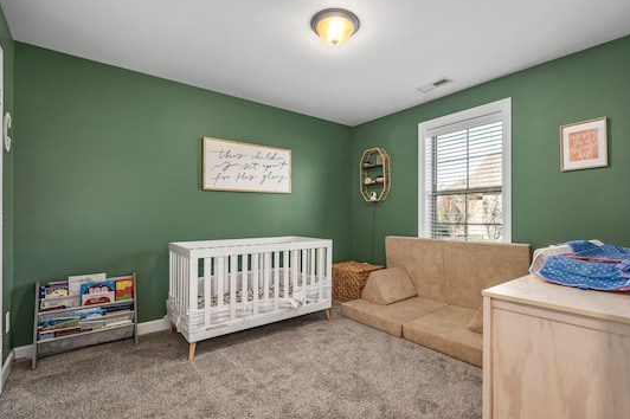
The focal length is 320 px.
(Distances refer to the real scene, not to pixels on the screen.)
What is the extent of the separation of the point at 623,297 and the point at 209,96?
348cm

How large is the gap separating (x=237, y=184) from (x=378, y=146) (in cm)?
188

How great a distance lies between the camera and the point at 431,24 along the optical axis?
211cm

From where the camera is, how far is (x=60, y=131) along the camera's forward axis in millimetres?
2681

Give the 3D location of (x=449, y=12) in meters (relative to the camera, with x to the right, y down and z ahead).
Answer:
(0.86, -1.25, 1.98)

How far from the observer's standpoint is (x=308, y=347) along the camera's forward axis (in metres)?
2.52

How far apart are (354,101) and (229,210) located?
184 centimetres

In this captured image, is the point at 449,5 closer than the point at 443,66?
Yes

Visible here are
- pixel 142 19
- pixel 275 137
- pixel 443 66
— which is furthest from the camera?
pixel 275 137

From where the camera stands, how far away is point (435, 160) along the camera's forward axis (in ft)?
11.7

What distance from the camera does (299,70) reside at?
2.87 meters

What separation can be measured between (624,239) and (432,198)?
1725mm

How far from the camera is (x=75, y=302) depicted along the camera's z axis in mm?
2582

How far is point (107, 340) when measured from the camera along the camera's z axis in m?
2.62

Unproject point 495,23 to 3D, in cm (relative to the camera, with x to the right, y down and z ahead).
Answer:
(121, -125, 206)

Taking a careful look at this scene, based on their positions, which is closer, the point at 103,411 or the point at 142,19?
the point at 103,411

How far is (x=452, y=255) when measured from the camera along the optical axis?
302 centimetres

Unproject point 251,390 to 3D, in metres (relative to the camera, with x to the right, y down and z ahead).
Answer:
(-0.38, 1.10, 1.94)

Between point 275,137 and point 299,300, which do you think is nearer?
point 299,300

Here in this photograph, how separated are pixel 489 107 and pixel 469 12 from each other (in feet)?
4.02

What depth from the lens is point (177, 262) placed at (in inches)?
109

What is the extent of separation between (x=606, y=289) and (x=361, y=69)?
2.40 metres

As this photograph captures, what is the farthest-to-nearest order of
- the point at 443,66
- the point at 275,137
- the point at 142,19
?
the point at 275,137 > the point at 443,66 > the point at 142,19
